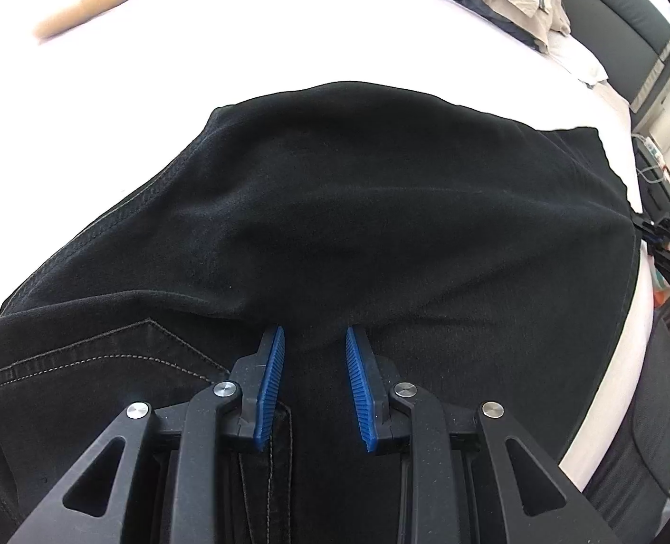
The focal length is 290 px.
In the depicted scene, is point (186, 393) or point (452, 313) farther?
point (452, 313)

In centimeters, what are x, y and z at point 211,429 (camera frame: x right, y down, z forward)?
(-3.1, 4.1, 6.3)

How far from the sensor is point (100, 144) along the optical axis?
0.172 m

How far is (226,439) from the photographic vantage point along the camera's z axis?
0.216ft

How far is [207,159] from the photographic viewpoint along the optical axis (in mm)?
149

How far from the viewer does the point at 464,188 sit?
0.168 meters

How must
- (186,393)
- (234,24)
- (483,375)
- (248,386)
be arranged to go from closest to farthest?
(248,386) < (186,393) < (483,375) < (234,24)

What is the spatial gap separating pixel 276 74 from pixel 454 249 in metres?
0.232

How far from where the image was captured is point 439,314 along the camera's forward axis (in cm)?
15.0

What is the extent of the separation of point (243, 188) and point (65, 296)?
0.396 ft

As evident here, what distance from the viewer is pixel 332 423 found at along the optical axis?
127 mm

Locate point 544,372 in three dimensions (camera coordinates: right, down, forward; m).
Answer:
(0.131, 0.062, 0.142)

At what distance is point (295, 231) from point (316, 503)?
13.6 cm

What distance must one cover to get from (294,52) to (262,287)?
0.928ft

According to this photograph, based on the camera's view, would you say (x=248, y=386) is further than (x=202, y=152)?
No

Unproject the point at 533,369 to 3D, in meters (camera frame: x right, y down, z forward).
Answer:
(0.122, 0.059, 0.143)

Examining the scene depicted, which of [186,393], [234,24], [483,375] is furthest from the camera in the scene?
[234,24]

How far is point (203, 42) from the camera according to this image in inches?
10.30

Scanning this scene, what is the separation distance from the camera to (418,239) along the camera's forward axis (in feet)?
0.499

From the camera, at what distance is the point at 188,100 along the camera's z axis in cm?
20.5

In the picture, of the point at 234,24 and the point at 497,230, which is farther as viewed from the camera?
the point at 234,24

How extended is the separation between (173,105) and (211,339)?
0.690ft

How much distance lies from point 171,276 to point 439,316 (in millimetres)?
141
